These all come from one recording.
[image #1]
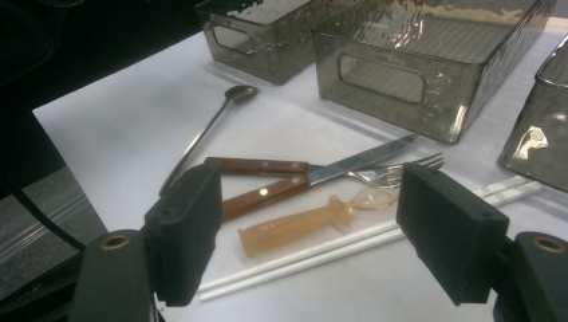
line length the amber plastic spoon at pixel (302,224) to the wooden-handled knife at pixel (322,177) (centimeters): 4.9
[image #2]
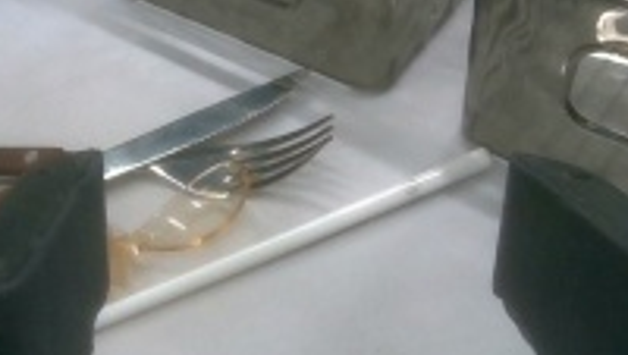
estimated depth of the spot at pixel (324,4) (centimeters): 24.6
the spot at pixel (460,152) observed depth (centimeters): 25.2
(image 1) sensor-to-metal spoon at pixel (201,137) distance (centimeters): 30.5
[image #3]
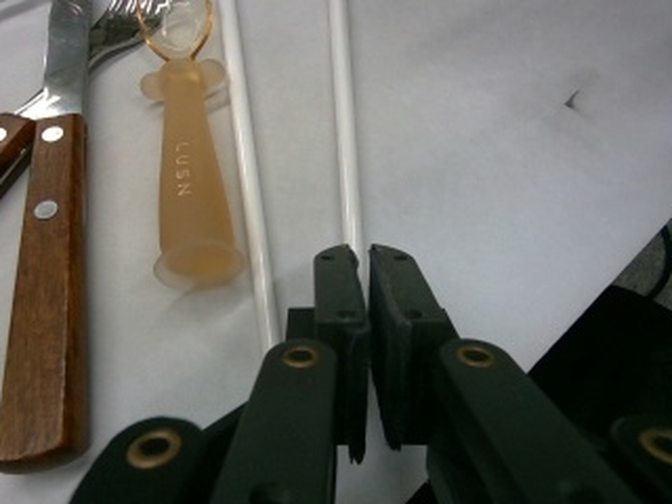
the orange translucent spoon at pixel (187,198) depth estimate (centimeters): 10.9
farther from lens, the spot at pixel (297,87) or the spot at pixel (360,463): spot at pixel (297,87)
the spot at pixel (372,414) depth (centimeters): 8.7
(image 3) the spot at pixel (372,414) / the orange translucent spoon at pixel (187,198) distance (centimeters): 6.5
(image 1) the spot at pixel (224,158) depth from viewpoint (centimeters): 27.0
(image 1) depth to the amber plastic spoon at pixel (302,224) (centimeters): 20.5
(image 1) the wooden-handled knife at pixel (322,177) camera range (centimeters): 23.7
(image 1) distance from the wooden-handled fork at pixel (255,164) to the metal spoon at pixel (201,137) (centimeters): 8.1
